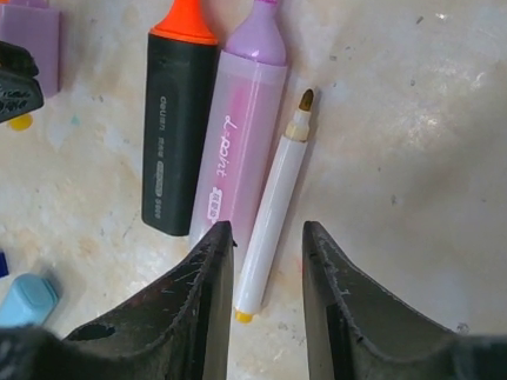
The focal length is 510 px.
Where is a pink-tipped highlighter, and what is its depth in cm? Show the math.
Location: (249, 86)
Opposite edges: (210, 107), (275, 119)
Size in the image = sqrt((275 - 210)**2 + (119 - 107)**2) = 66 px
Actual size ~ 2.3 cm
Depth = focal length * actual size / size in the image = 510 * 2.3 / 66 = 17.8 cm
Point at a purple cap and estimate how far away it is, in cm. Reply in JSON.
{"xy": [27, 15], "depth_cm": 20.9}
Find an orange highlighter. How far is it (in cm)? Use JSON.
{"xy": [180, 38], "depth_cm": 17.0}
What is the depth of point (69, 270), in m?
0.248
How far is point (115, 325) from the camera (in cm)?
7.5
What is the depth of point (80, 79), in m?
0.222
